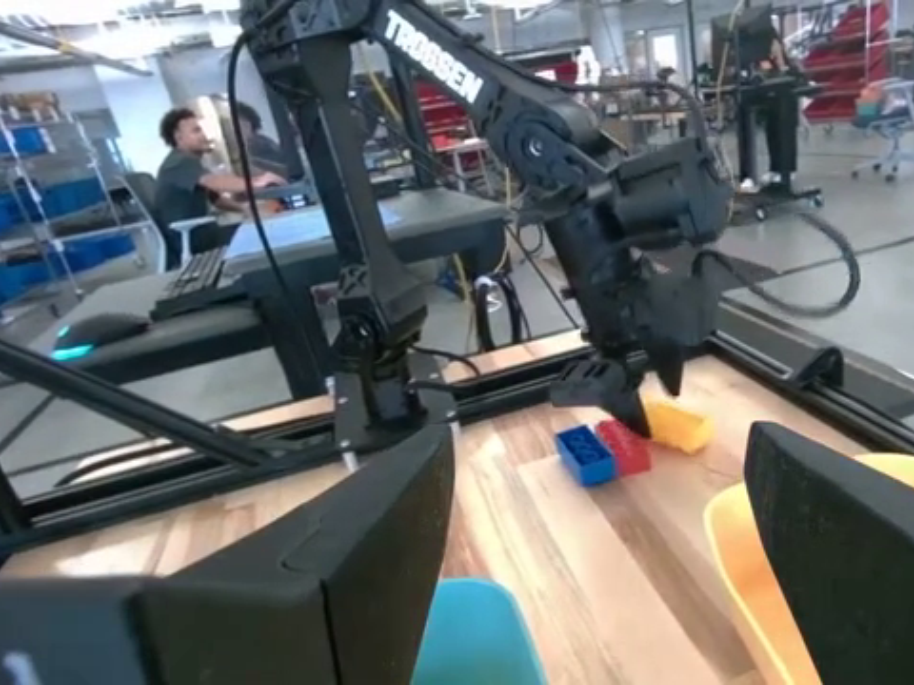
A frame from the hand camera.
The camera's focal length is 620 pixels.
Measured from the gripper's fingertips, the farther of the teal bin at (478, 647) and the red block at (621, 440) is the red block.
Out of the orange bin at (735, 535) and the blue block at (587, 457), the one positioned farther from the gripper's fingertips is the blue block.
